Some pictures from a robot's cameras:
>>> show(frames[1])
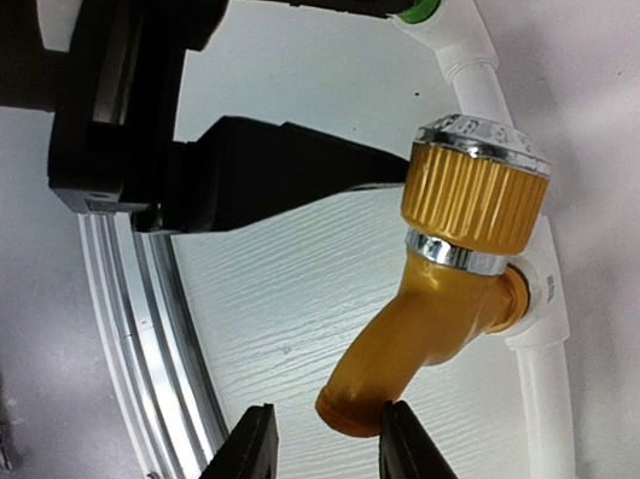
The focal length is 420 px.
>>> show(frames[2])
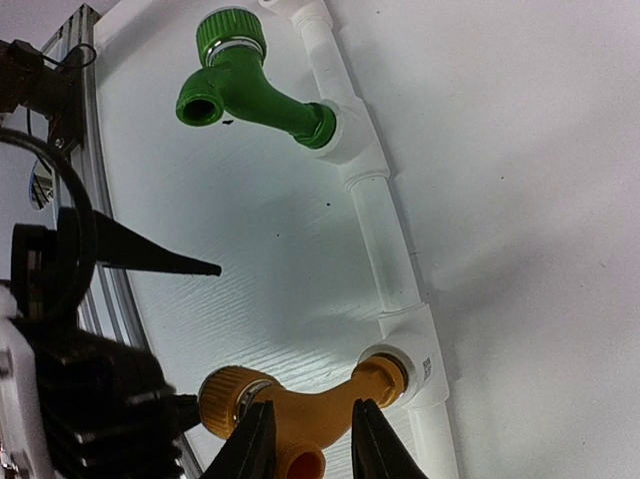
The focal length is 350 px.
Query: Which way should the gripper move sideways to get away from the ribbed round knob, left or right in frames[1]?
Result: Left
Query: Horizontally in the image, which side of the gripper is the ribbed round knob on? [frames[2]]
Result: Left
